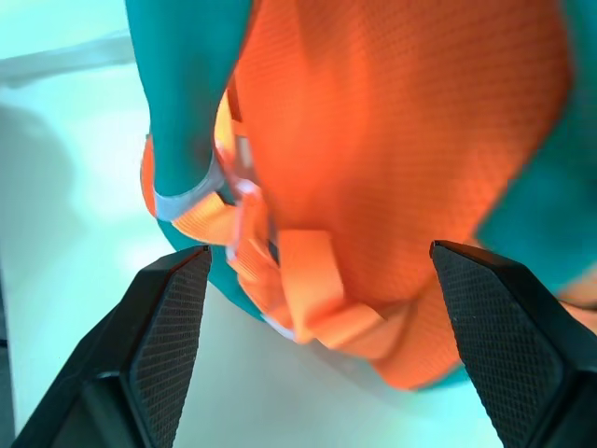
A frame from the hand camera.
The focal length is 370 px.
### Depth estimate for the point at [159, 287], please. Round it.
7 centimeters

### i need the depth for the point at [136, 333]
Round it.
6 centimeters

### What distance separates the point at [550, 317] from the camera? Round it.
6 centimeters

